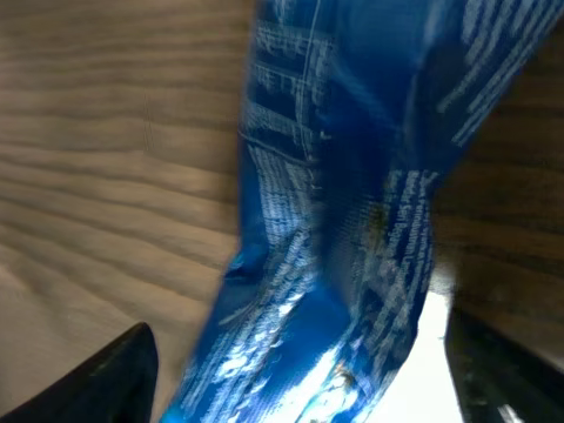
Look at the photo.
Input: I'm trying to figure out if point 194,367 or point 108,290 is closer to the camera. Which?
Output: point 194,367
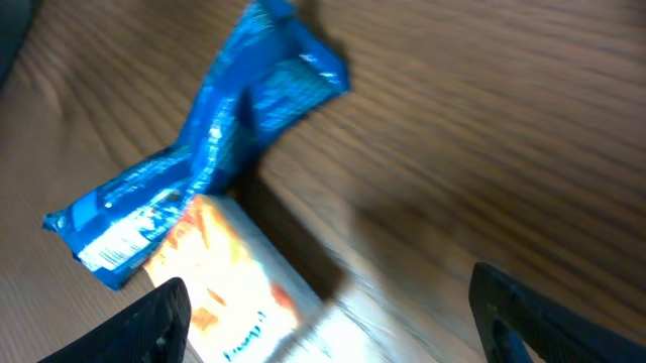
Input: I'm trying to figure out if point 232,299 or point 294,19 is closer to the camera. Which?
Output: point 232,299
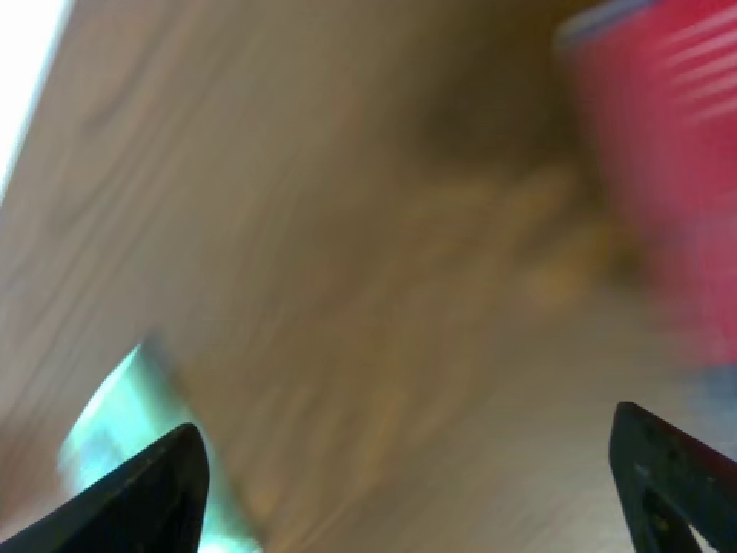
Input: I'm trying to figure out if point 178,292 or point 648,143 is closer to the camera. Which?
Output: point 648,143
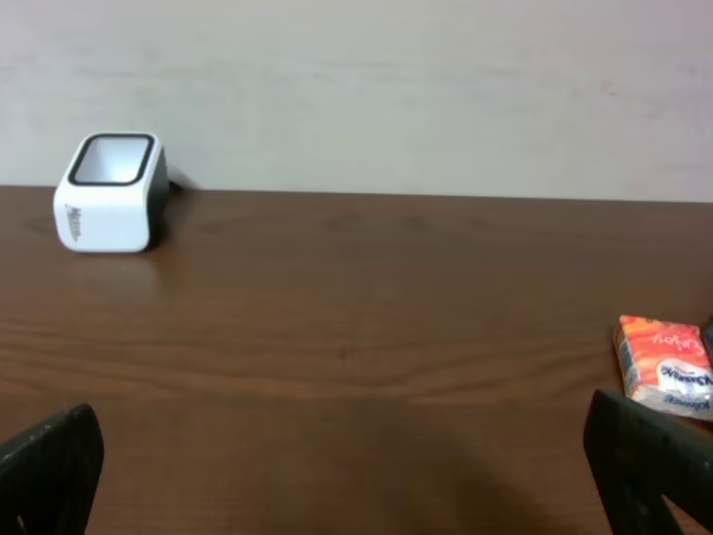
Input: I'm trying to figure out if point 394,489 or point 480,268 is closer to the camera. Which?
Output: point 394,489
